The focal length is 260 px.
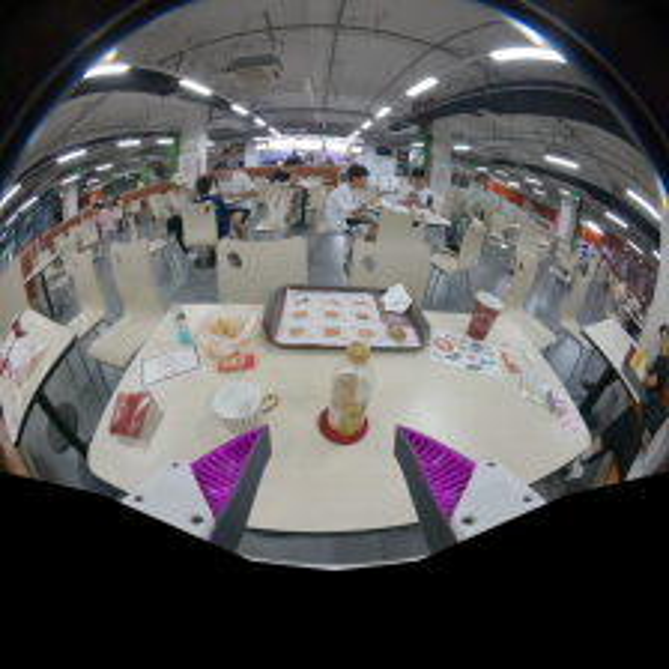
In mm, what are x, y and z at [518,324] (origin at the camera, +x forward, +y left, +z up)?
(1383, -1175, 59)

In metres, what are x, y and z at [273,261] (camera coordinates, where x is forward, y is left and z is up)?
(0.914, 0.230, 0.263)

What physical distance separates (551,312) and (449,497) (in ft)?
13.854

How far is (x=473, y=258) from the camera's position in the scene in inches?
76.78

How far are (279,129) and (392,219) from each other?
6.606 metres

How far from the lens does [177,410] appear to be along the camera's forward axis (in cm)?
41.9

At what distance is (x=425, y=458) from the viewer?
10.8 cm

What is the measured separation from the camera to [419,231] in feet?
5.755

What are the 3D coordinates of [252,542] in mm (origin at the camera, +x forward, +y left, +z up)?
(754, 341, -852)

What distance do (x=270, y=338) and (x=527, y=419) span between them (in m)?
0.637

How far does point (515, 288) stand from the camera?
1.380m

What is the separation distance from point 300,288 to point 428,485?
76.9 centimetres

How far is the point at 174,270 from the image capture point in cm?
261.7

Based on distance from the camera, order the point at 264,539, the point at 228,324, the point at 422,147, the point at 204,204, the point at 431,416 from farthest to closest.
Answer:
the point at 422,147 > the point at 204,204 > the point at 264,539 > the point at 228,324 > the point at 431,416

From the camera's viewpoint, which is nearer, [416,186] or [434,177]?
[416,186]

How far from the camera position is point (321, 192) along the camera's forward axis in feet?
11.276

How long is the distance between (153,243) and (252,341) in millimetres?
2541

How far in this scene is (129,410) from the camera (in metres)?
0.347

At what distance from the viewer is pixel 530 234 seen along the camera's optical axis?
2959 mm

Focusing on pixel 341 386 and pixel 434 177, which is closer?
pixel 341 386

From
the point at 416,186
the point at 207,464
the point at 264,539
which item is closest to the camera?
the point at 207,464

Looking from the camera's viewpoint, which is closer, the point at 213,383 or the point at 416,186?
the point at 213,383

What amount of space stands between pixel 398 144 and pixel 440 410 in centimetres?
806.2
